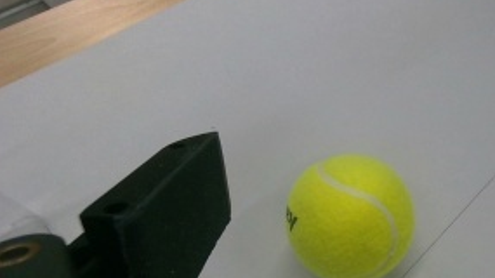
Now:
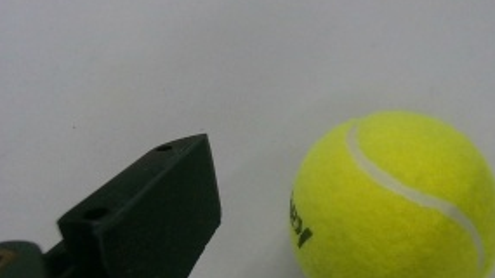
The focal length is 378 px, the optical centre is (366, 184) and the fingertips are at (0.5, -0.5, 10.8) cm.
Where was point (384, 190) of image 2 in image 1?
[335, 189]
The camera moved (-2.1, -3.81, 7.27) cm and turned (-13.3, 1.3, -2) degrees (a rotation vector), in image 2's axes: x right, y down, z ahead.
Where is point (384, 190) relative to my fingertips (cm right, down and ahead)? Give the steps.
In image 1: (335, 189)
Lens distortion: small
Corrected for the turn = (335, 189) rotated by (13.3, -1.3, 2) degrees = (327, 99)
Parallax in y = 99 - 190 = -91 px
Pixels from centre = 99 - 184 = -85 px
Depth = (focal length * move down - pixels from centre * move ahead) / parallax = (378 * (-3.81) - (-85) * 7.27) / (-91) = (-1440.18 - (-617.95)) / (-91) = -822.23 / (-91) = 9.0 cm
Right of the camera = (x - centre x) * depth / focal length = (384 - 366) * 9.0 / 378 = 0.4 cm
Down from the camera = (y - centre y) * depth / focal length = (190 - 184) * 9.0 / 378 = 0.1 cm
Offset = (right, down, depth) - fingertips = (0.4, 0.1, 9.0) - (0.5, -0.5, 10.8) = (-0.1, 0.6, -1.8) cm
Is that point where the fingertips would close? yes
